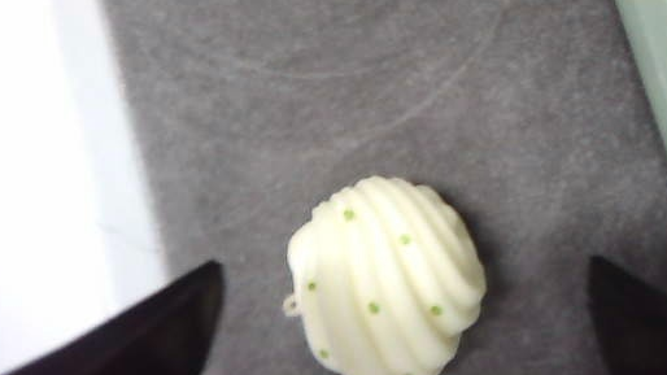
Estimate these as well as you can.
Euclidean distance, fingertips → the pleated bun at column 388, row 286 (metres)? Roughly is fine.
Estimated at 0.03 m.
